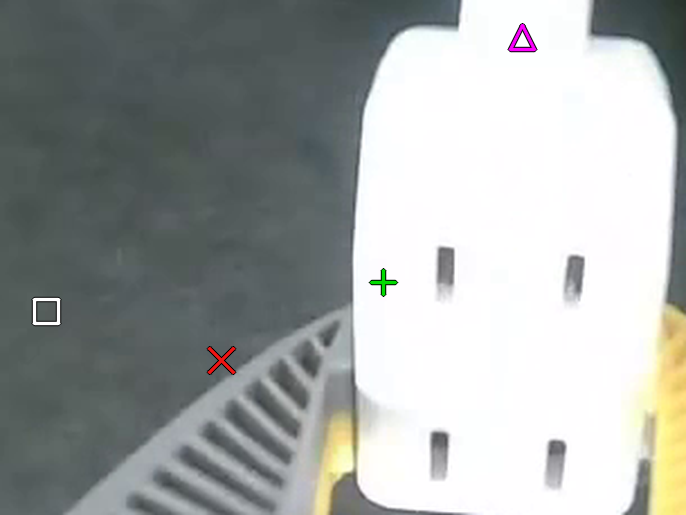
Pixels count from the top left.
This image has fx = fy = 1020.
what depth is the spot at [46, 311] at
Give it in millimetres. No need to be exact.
176 mm.
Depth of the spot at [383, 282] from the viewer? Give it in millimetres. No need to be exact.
113 mm.
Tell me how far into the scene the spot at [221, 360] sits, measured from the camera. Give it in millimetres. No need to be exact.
175 mm.
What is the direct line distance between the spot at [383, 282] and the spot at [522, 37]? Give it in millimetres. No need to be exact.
31 mm.
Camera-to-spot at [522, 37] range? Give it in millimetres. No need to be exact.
108 mm.
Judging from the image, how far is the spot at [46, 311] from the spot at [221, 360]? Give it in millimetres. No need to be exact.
30 mm.
